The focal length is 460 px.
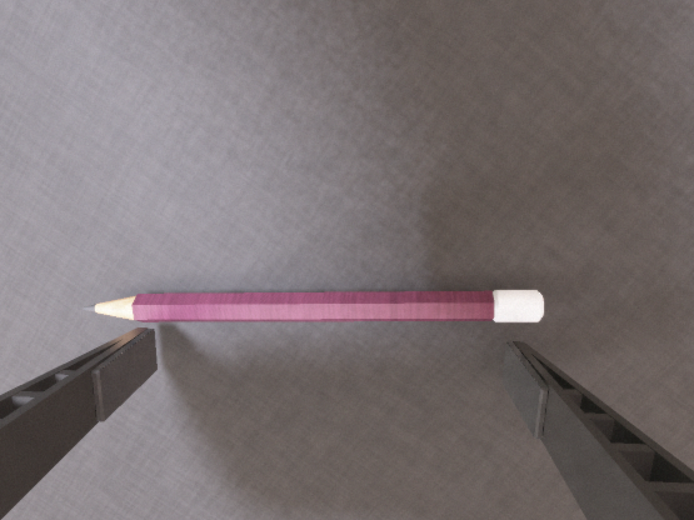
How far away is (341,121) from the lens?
118mm

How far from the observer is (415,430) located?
13.6cm

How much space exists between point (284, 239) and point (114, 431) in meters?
0.085

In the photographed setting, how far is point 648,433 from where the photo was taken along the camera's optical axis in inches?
5.08

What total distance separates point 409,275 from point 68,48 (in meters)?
0.106

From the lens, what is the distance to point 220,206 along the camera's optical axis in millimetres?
126

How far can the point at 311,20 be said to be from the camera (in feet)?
0.373

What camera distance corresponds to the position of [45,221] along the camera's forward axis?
13.3 centimetres

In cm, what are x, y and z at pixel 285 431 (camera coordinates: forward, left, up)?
(14.0, 1.9, -5.3)

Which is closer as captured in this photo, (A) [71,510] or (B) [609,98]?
(B) [609,98]

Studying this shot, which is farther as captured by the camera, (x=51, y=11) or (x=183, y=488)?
(x=183, y=488)

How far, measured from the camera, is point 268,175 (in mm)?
123

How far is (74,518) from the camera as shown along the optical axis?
156 millimetres

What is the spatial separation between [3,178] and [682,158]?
0.180 metres

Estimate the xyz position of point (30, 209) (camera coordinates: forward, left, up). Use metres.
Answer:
(0.132, 0.089, 0.014)

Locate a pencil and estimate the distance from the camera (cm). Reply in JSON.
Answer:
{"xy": [329, 306], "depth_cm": 12.1}

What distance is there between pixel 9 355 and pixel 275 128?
0.109 metres

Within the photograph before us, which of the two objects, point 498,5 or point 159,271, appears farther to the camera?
point 159,271
